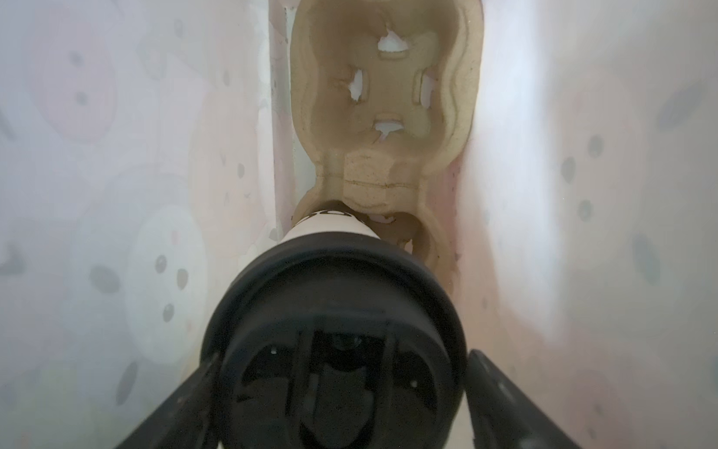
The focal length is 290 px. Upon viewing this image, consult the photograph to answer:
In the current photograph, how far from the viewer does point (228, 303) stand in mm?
93

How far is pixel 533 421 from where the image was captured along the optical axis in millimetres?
74

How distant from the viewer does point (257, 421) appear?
0.276ft

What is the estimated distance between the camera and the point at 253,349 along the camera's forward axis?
0.260 feet

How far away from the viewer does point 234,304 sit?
9.4cm

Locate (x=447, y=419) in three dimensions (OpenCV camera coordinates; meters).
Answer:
(0.026, 0.054, 0.092)

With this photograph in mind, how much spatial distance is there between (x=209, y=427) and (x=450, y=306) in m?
0.08

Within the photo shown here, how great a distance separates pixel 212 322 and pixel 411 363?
63mm

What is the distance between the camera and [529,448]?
0.240ft

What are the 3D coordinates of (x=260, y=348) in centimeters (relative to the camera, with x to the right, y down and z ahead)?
(-2.7, 3.1, 7.9)

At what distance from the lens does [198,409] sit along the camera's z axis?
0.08 m

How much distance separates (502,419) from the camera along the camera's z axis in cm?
8.5
